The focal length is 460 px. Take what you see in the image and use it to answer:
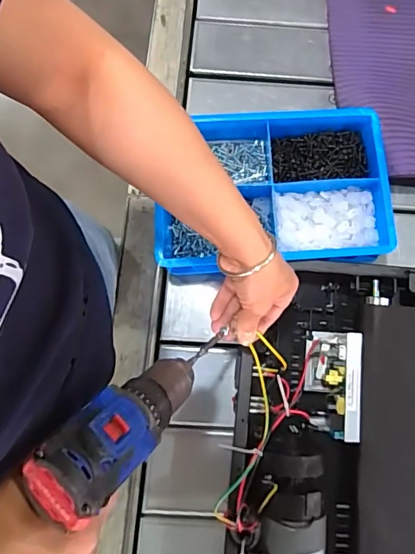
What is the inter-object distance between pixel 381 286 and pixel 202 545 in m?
0.381

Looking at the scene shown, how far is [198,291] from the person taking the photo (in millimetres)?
634

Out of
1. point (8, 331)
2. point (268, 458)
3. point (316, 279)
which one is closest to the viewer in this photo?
point (8, 331)

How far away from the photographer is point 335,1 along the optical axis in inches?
26.49

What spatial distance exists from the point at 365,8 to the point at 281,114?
282 millimetres

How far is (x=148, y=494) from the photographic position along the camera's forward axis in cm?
62.3

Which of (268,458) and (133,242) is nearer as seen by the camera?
(268,458)

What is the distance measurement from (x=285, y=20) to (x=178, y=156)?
0.469 m

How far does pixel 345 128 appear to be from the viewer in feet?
1.958

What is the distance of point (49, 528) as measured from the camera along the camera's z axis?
1.121 ft

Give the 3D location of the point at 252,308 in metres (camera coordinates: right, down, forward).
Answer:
(0.046, 0.028, 0.459)

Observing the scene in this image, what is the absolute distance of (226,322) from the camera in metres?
0.508

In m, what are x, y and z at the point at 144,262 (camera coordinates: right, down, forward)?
(-0.084, -0.025, 0.648)

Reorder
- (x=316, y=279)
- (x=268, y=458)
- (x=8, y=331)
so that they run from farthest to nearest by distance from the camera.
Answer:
(x=316, y=279), (x=268, y=458), (x=8, y=331)

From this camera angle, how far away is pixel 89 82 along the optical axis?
310 mm

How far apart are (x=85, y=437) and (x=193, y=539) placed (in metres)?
0.363

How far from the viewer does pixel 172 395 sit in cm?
39.9

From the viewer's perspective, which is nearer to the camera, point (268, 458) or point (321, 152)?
point (268, 458)

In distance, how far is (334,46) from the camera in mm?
664

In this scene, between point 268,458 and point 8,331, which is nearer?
point 8,331

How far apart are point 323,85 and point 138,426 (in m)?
0.557

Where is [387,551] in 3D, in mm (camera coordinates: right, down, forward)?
(203, 297, 541)

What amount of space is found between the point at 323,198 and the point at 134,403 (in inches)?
14.75
